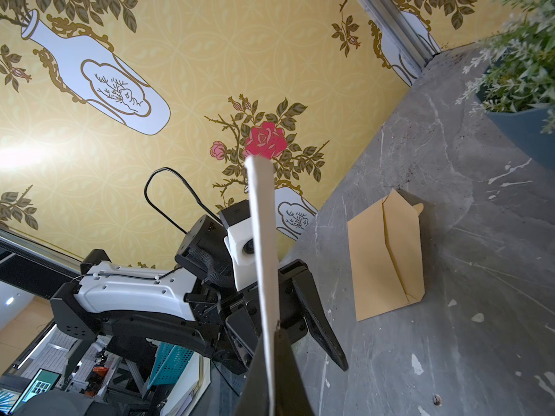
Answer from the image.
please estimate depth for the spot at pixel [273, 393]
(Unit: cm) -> It's roughly 6.3 cm from the lens.
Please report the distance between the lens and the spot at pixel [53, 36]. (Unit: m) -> Depth: 0.479 m.
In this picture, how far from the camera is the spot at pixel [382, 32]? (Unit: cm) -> I'd say 63.3 cm.
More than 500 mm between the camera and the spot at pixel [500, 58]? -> nope
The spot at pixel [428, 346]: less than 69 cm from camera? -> yep
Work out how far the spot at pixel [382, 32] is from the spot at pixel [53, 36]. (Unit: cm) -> 77.3 cm
